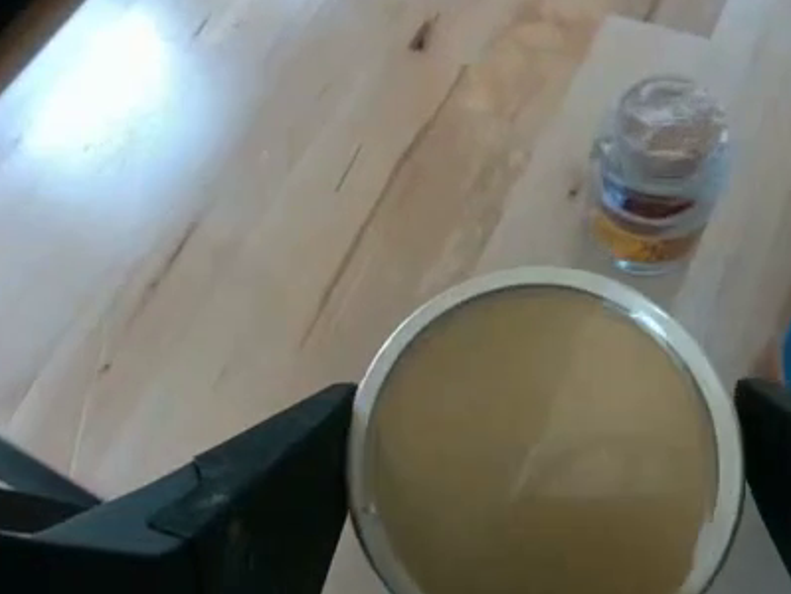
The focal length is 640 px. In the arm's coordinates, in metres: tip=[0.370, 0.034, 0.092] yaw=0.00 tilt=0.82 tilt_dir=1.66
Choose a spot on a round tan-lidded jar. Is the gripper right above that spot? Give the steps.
Round tan-lidded jar: at (548, 480)
Going straight down, the gripper lands at: (539, 409)
Gap right in the picture ≈ 0.001 m
Gap up in the picture ≈ -0.013 m
Picture right, in the arm's axes = (cos(yaw), sin(yaw)) = (cos(0.00), sin(0.00)) = (1.000, 0.000)
Picture up, in the arm's axes = (-sin(yaw), cos(yaw)) = (0.000, 1.000)
Move = gap right · picture right + gap up · picture up = 0.001 · (1.000, 0.000) + (-0.013) · (0.000, 1.000) = (0.001, -0.013) m
Target = tip + move = (0.370, 0.034) + (0.001, -0.013) = (0.371, 0.021) m
Length of the move = √(0.001² + (-0.013)²) = 0.013 m
Lined up (within 0.02 m)? 0.013 < 0.02, so yes
